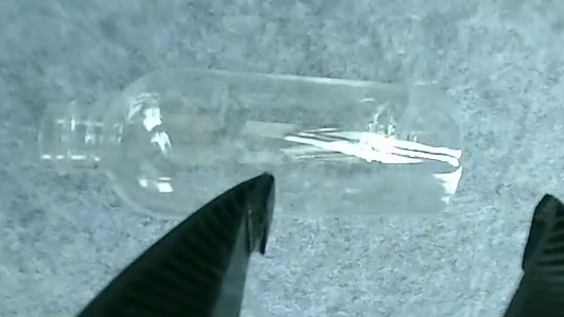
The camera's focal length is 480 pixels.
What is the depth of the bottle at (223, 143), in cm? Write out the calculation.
True size ≈ 14.1 cm
Opposite edges: (39, 143), (459, 143)
Size in the image = 459 − 39 = 420 px
Depth = focal length × true size ÷ size in the image = 480 × 14.1 ÷ 420 = 16.1 cm
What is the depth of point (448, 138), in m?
0.175
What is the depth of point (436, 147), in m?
0.177
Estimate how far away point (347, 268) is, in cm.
20.8
